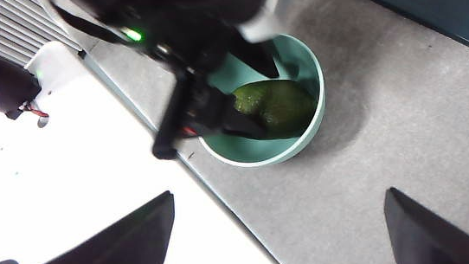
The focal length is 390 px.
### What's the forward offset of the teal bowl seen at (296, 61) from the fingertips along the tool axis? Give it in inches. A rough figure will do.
9

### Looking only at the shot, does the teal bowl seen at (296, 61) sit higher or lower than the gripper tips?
higher

